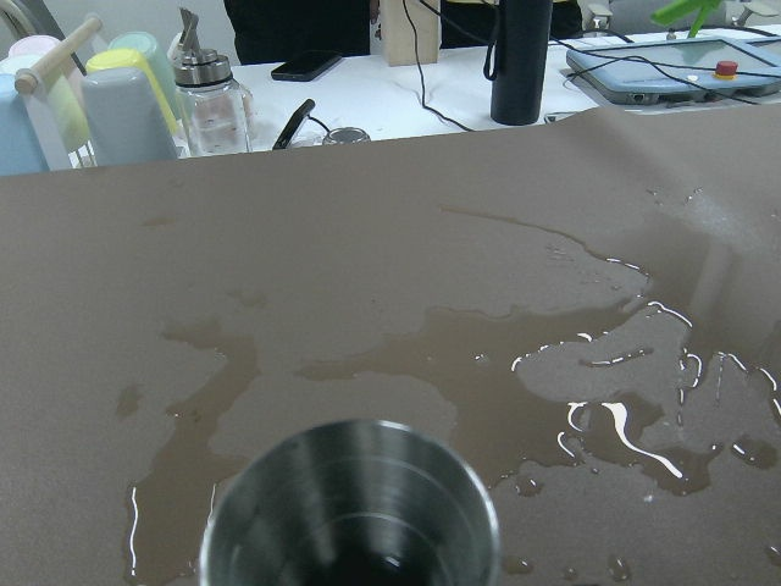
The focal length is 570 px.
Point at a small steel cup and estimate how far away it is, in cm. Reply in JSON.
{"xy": [354, 501], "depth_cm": 11.7}
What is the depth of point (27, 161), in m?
0.510
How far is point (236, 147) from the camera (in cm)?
54.7
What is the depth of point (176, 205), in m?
0.428
